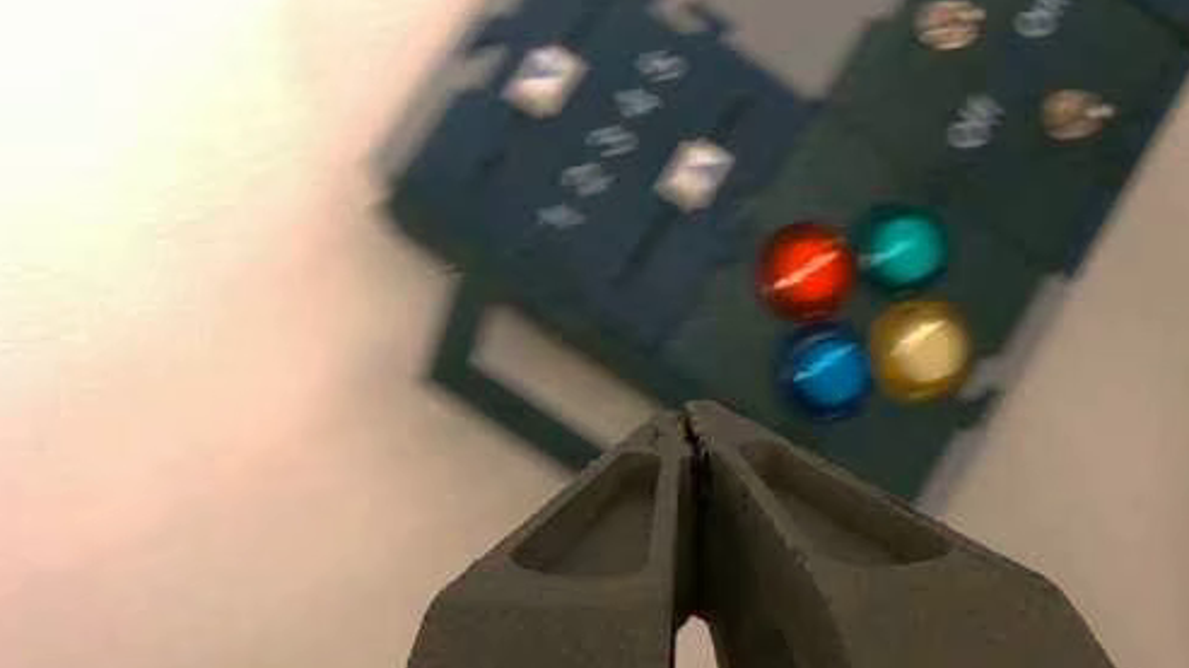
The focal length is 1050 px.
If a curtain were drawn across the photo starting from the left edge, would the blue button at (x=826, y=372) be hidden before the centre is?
No
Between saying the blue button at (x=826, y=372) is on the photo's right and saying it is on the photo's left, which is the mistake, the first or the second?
The second
